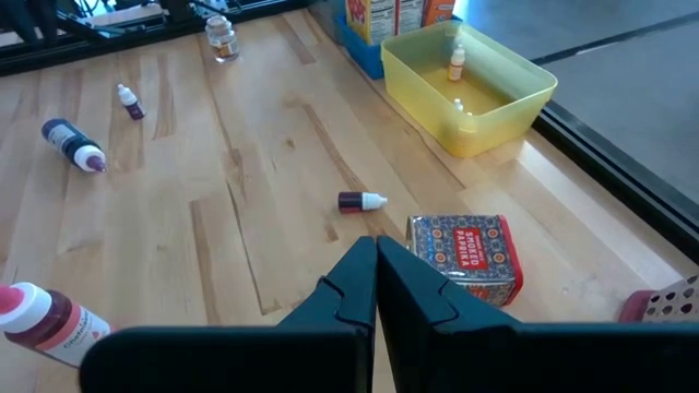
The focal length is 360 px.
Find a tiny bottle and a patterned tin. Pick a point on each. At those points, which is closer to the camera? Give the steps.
Tiny bottle: pixel (360, 201), depth ≈ 35.2 cm
Patterned tin: pixel (464, 253), depth ≈ 27.6 cm
Compare the depths: 27.6 < 35.2
Answer: patterned tin
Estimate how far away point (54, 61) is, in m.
0.592
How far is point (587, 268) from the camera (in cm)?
30.9
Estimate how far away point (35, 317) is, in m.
0.217
